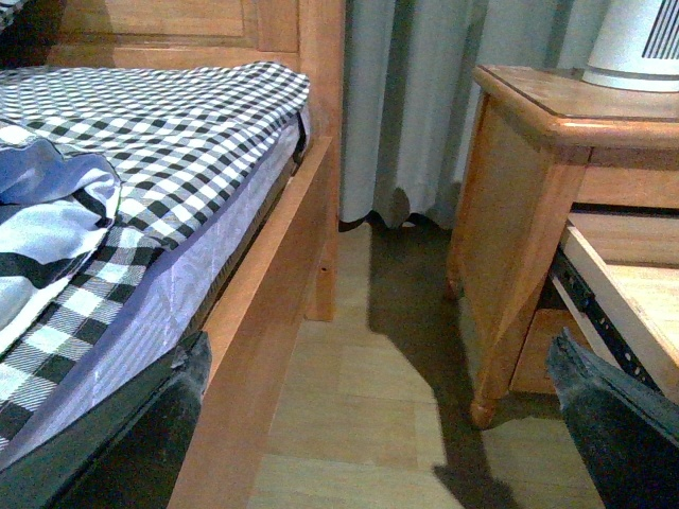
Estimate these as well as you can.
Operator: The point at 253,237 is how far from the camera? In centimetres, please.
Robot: Around 38 centimetres.
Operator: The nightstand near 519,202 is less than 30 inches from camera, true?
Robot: yes
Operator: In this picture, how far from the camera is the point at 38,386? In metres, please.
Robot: The depth is 0.14 metres.
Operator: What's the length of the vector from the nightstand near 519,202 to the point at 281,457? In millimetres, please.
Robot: About 483 millimetres, straight-line.
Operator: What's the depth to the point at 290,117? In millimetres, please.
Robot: It's about 479 millimetres away.
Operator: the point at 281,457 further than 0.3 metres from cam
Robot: yes
